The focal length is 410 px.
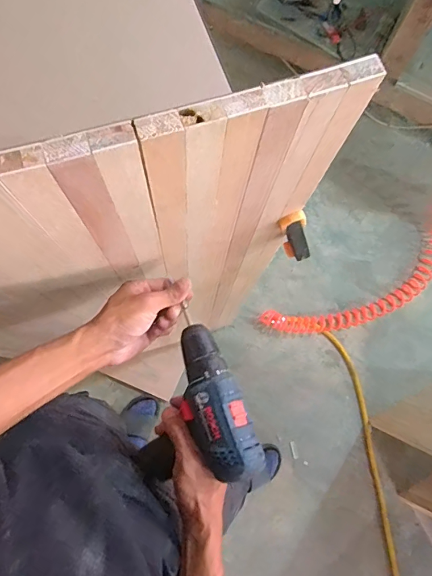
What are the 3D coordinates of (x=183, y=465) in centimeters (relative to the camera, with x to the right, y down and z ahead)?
(-3.4, 18.8, 43.5)

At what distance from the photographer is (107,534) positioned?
359 millimetres

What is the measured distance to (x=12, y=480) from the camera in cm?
34.0

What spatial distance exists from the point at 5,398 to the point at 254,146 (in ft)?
1.028

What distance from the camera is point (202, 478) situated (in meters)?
0.431

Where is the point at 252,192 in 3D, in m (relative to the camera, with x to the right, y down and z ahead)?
(0.035, -0.094, 0.403)

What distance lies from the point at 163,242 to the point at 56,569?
310 mm

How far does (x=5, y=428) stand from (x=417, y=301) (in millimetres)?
1331

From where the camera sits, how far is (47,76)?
0.746 metres

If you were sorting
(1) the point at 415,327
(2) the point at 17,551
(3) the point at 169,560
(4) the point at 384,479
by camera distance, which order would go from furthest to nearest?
1. (1) the point at 415,327
2. (4) the point at 384,479
3. (3) the point at 169,560
4. (2) the point at 17,551

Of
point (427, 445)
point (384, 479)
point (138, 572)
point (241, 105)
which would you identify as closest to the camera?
point (241, 105)

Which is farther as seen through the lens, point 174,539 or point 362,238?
point 362,238

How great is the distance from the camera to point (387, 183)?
160.8 centimetres

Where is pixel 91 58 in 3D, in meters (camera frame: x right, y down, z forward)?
(-0.222, -0.411, 0.735)

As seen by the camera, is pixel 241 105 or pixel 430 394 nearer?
pixel 241 105

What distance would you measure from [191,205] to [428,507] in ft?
4.134

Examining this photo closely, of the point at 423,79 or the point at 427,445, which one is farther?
the point at 423,79

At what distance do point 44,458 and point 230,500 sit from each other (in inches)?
15.64

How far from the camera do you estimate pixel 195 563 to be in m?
0.414

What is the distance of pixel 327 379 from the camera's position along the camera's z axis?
1380 millimetres

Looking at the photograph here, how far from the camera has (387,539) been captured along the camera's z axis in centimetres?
122.3

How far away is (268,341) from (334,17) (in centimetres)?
114.2

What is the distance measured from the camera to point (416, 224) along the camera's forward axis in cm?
138.2
